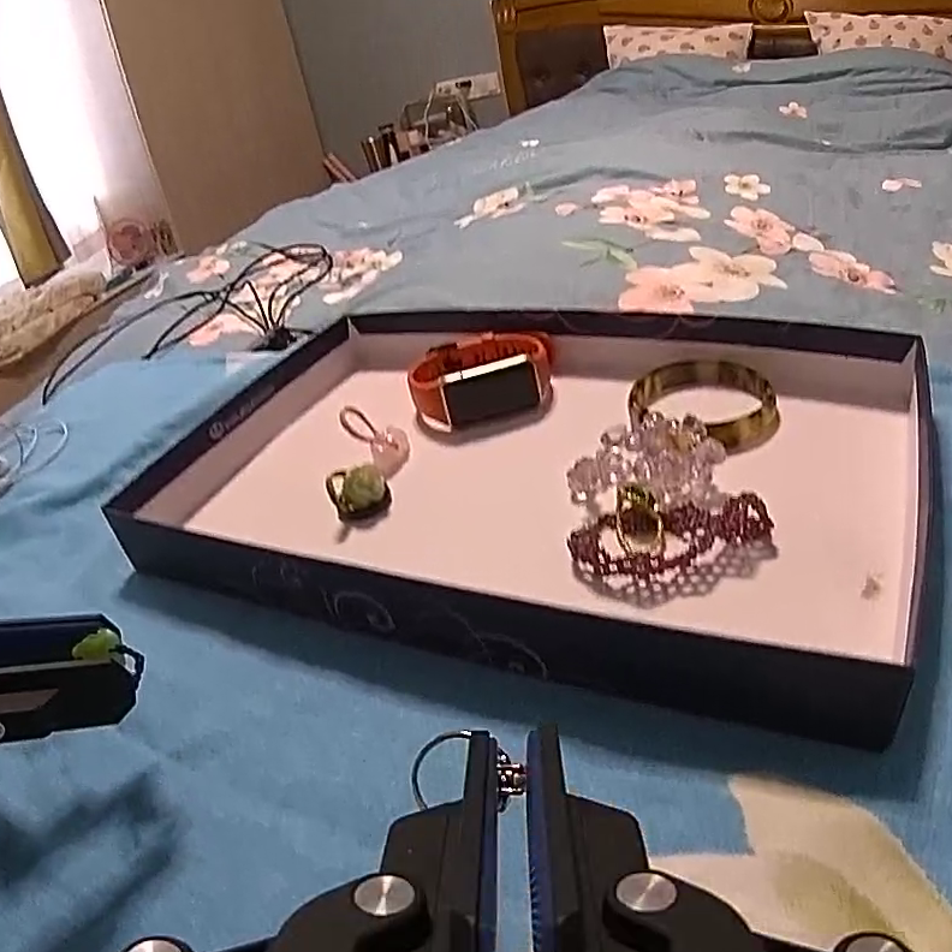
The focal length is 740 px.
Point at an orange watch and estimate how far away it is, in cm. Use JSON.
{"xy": [471, 381], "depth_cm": 30.8}
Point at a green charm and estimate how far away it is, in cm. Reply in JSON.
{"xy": [357, 491], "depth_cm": 27.9}
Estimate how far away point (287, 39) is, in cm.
228.5
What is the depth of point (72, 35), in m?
1.734
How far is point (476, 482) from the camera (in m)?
0.288
